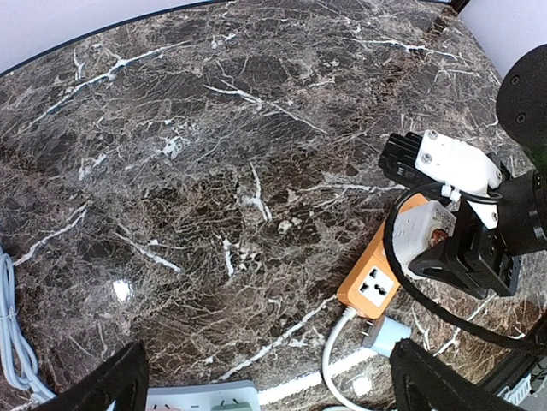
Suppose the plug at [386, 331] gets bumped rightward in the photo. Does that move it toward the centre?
no

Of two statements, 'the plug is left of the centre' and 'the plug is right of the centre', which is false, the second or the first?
the first

